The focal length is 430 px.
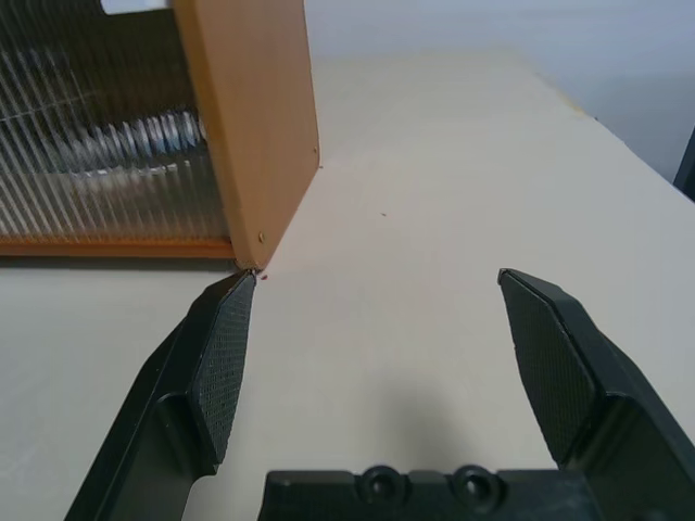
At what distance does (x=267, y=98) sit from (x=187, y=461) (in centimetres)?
19.8

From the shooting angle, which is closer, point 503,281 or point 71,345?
point 503,281

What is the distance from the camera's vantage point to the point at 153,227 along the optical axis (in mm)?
226

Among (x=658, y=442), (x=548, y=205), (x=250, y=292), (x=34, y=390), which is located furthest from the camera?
(x=548, y=205)

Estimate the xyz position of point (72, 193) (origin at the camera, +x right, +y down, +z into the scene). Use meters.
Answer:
(-0.142, -0.035, 0.223)

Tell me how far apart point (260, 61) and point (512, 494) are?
21.6 cm

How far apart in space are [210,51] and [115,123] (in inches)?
2.67

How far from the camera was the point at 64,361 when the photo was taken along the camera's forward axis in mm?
177

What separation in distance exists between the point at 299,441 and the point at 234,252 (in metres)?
0.109

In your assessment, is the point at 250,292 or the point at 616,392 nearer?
the point at 616,392

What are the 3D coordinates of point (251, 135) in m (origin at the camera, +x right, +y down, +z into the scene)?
(-0.044, -0.061, 0.208)

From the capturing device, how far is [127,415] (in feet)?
0.211

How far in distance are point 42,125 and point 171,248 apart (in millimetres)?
82

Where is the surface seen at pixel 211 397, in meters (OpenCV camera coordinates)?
(-0.023, 0.024, 0.074)

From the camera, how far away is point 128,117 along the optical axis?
197mm

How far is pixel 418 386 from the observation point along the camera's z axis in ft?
0.504

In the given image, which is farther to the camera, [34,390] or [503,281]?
[34,390]

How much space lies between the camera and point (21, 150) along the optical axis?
212 millimetres

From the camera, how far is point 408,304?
0.192 metres

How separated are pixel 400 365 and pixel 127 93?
167 mm

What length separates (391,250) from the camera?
8.94 inches

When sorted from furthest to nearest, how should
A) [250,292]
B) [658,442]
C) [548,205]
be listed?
1. [548,205]
2. [250,292]
3. [658,442]

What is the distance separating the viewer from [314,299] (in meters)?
0.198
